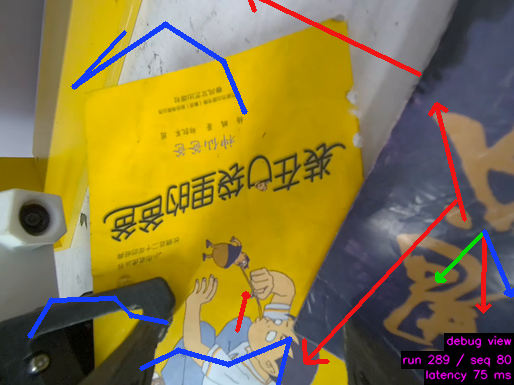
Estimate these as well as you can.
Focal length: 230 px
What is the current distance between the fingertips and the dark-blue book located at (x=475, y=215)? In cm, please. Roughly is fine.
About 9 centimetres
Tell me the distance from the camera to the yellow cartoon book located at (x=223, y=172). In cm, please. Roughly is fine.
About 12 centimetres
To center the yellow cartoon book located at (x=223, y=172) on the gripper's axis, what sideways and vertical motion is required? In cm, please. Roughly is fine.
Left: 1 centimetre; up: 5 centimetres
